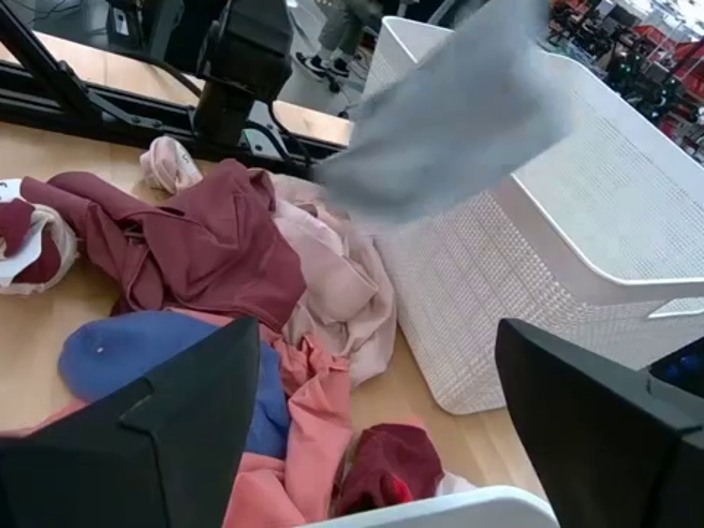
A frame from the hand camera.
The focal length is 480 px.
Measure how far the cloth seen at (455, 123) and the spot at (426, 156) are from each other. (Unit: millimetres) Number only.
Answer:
22
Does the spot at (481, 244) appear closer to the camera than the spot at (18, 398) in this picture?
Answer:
No.
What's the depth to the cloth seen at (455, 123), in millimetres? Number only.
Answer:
248
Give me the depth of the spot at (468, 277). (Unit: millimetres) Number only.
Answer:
390
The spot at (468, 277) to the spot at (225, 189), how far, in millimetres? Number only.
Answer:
209
